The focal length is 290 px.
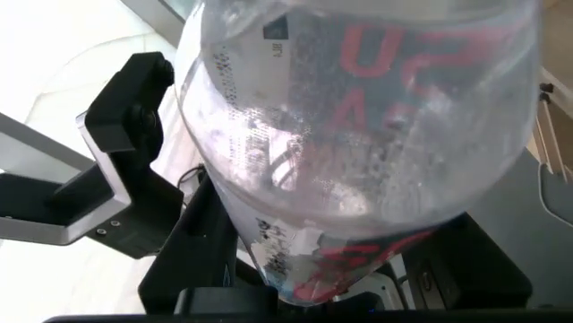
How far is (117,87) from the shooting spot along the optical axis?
194mm

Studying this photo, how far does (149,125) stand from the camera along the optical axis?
0.635ft

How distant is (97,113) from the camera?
174 millimetres

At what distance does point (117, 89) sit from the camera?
193 millimetres

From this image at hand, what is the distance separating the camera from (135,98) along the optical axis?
18.6 cm

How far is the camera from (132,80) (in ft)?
0.658

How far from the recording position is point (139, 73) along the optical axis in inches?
8.12

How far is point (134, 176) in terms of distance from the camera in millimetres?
242
